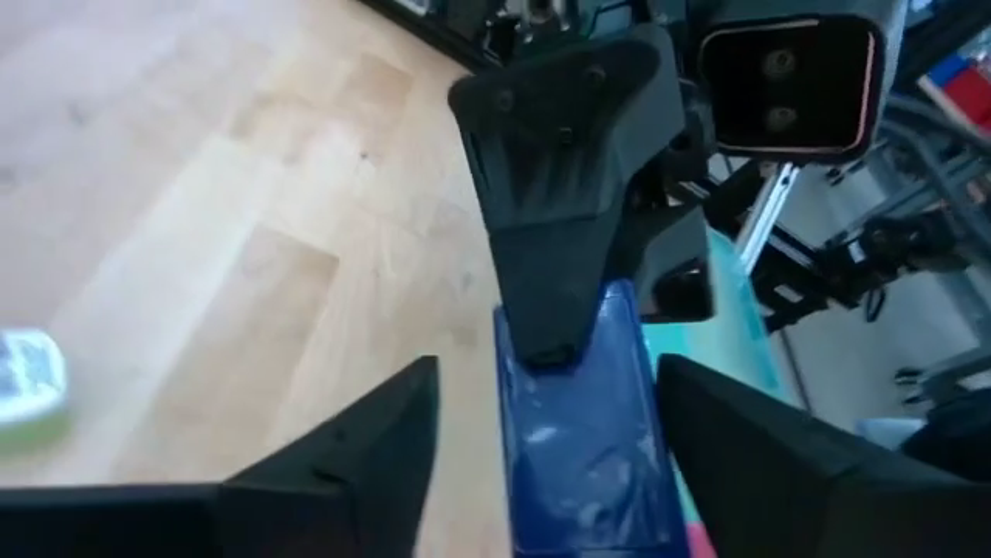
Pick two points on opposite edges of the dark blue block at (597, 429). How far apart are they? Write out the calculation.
Real size ≈ 3.2 cm
Opposite edges: (503, 449), (657, 418)
Apparent size = √((657 − 503)² + (449 − 418)²) = 157 px
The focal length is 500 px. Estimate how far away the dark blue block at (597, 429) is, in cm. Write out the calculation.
Depth = focal length × real size / apparent size = 500 × 3.2 / 157 = 10.2 cm
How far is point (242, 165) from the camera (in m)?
0.290
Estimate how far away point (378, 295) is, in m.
0.293
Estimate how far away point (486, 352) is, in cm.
31.3
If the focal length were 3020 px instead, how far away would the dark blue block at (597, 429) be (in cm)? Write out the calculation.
Depth = focal length × real size / apparent size = 3020 × 3.2 / 157 = 61.6 cm
